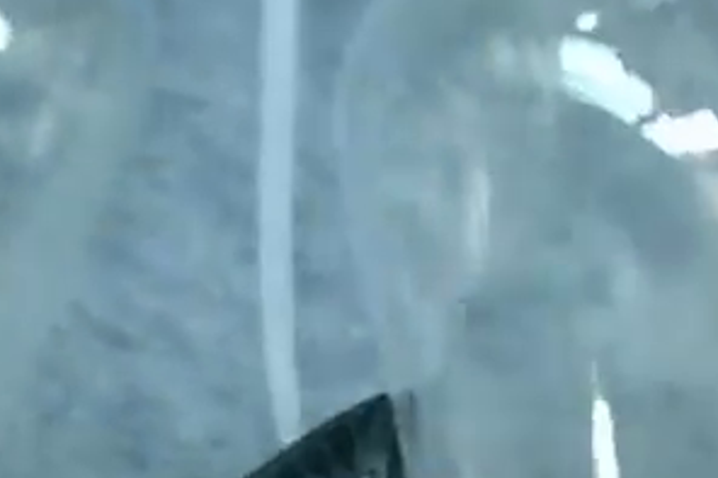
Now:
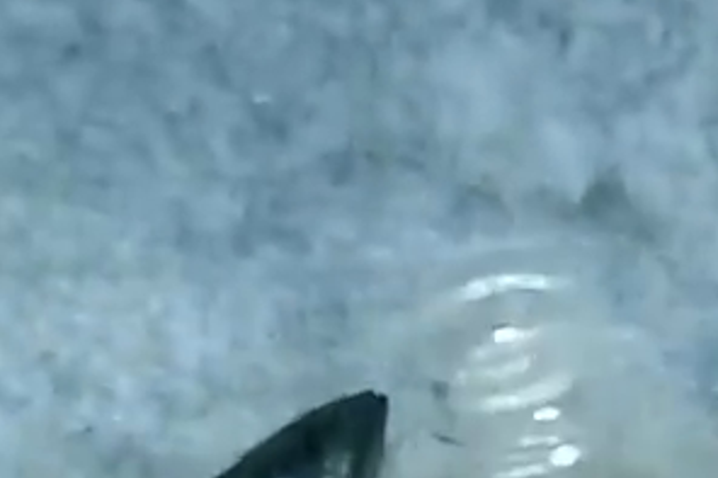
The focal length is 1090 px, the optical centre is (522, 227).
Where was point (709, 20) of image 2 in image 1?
out of view
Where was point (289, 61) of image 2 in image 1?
out of view
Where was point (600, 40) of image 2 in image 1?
out of view
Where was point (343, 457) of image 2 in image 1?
on the gripper
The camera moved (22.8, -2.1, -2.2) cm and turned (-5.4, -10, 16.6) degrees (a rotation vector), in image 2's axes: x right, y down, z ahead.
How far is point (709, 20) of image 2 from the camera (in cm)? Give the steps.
Match in image 1: out of view, so can't triangulate
Estimated depth ≈ 10.6 cm
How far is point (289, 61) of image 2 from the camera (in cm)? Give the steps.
Match in image 1: out of view, so can't triangulate
Estimated depth ≈ 11.1 cm
